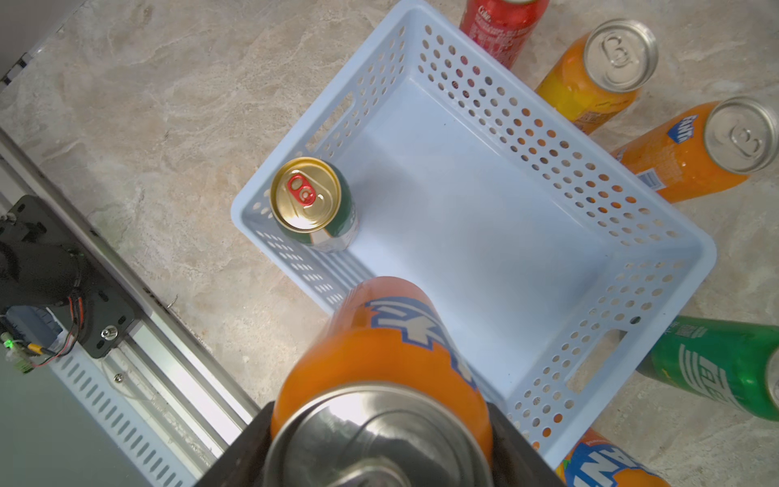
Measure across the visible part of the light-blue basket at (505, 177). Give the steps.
True size ≈ 34.6 cm
Opposite edges: (312, 104), (634, 370)
Size in the image = √((634 − 312)² + (370 − 104)²) = 418 px
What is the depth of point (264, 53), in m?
0.345
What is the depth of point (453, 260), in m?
0.313
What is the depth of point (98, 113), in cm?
34.9
